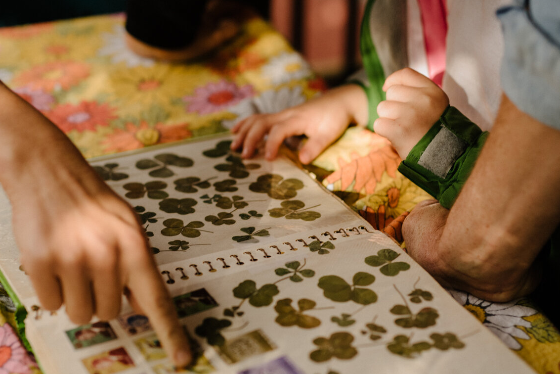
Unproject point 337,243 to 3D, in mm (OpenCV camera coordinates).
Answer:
(49, 49, 537)

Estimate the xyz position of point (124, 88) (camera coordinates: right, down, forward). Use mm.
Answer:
(-226, -142, 883)

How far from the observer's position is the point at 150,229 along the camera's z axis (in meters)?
0.55

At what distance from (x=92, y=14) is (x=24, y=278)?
3.27ft

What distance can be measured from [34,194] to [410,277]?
0.97 feet

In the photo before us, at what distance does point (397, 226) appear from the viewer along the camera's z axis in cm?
62

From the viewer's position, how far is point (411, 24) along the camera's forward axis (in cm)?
82

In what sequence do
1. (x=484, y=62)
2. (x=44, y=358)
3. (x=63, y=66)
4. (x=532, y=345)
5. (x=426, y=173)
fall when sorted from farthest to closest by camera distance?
(x=63, y=66) → (x=484, y=62) → (x=426, y=173) → (x=532, y=345) → (x=44, y=358)

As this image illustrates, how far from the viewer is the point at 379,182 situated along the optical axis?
0.69 meters

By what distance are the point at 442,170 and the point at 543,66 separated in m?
0.20

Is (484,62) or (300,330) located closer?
(300,330)

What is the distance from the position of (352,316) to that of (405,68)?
0.40 meters

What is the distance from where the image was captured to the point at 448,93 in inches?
30.2

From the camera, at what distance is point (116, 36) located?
1018 mm

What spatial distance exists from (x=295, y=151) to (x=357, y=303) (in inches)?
12.6

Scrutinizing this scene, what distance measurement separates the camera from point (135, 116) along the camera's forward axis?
822 millimetres

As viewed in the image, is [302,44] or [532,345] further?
[302,44]

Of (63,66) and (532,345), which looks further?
(63,66)

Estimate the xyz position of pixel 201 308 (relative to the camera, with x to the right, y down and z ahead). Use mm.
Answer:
(-59, 92, 456)

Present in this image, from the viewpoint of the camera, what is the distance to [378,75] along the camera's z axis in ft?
2.61

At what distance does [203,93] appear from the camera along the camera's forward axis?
2.94 feet

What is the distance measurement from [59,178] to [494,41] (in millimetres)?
508

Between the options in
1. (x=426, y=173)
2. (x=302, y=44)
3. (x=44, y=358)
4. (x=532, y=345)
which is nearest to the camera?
(x=44, y=358)
